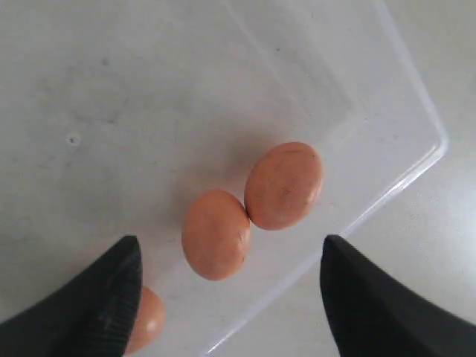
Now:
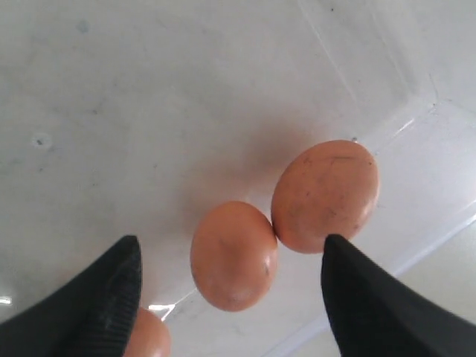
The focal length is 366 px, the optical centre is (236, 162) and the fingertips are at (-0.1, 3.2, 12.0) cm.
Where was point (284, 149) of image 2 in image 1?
[252, 150]
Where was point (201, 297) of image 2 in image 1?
[190, 269]
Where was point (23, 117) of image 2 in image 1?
[61, 122]
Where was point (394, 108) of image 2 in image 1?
[335, 121]
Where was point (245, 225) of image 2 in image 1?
[224, 209]
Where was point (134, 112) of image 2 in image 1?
[139, 122]
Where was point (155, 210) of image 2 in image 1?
[153, 200]
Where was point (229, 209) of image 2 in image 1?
[211, 196]
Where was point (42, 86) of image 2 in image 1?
[75, 101]
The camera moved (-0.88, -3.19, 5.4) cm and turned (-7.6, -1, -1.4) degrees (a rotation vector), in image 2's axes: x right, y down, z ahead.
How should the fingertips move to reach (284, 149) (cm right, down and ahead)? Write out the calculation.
Match in image 1: (252, 150)
Lens distortion: small
With the camera's turn undone = (252, 150) rotated by (7.6, 1, 1.4) degrees = (260, 101)
Disparity in y = 101 − 149 = -48 px
Pixels from centre = 101 − 162 = -61 px
Depth = (focal length × move down − pixels from centre × move ahead) / disparity = (366 × (-3.19) − (-61) × 5.4) / (-48) = (-1167.54 − (-329.4)) / (-48) = -838.14 / (-48) = 17.5 cm
Right of the camera = (x − centre x) × depth / focal length = (284 − 236) × 17.5 / 366 = 2.3 cm
Down from the camera = (y − centre y) × depth / focal length = (149 − 162) × 17.5 / 366 = -0.6 cm
Offset = (right, down, depth) − fingertips = (2.3, -0.6, 17.5) − (-0.1, 3.2, 12.0) = (2.4, -3.8, 5.5) cm
Would closing now pinch that exact spot? no
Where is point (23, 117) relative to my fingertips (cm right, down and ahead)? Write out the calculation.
Match in image 1: (61, 122)
Lens distortion: small
With the camera's turn undone = (61, 122) rotated by (7.6, 1, 1.4) degrees = (66, 68)
Disparity in y = 68 − 117 = -49 px
Pixels from centre = 68 − 162 = -94 px
Depth = (focal length × move down − pixels from centre × move ahead) / disparity = (366 × (-3.19) − (-94) × 5.4) / (-49) = (-1167.54 − (-507.6)) / (-49) = -659.94 / (-49) = 13.5 cm
Right of the camera = (x − centre x) × depth / focal length = (23 − 236) × 13.5 / 366 = -7.9 cm
Down from the camera = (y − centre y) × depth / focal length = (117 − 162) × 13.5 / 366 = -1.7 cm
Offset = (right, down, depth) − fingertips = (-7.9, -1.7, 13.5) − (-0.1, 3.2, 12.0) = (-7.8, -4.9, 1.5) cm
Would closing now pinch that exact spot? no
